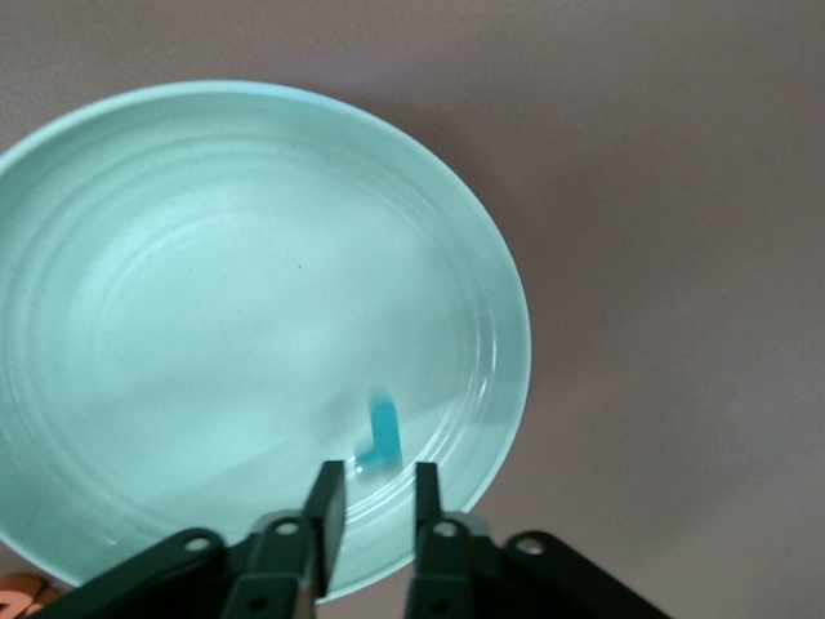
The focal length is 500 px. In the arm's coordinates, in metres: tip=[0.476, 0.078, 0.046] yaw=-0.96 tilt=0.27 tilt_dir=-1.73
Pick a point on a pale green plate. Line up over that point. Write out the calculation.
Pale green plate: pixel (236, 258)
Where the gripper would land: (367, 424)
Error right in the picture: about -0.044 m
Error up in the picture: about 0.072 m
Picture right, in the arm's axes = (cos(yaw), sin(yaw)) = (cos(-0.96), sin(-0.96)) = (0.574, -0.819)
Picture up, in the arm's axes = (-sin(yaw), cos(yaw)) = (0.819, 0.574)
Move = error right * picture right + error up * picture up = -0.044 * (0.574, -0.819) + 0.072 * (0.819, 0.574) = (0.034, 0.077) m
New position = tip + move = (0.476, 0.078) + (0.034, 0.077) = (0.510, 0.155) m
Length of the move = sqrt(0.034^2 + 0.077^2) = 0.084 m
Lined up to begin with (within 0.02 m)? 0.084 >= 0.02, so no
